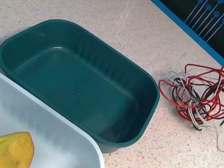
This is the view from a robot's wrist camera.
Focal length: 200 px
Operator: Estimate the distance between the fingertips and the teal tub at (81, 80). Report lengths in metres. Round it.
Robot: 0.29 metres.
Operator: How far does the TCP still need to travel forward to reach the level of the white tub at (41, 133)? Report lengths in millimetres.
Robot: 135 millimetres.
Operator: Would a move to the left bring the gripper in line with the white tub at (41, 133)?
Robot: Yes.
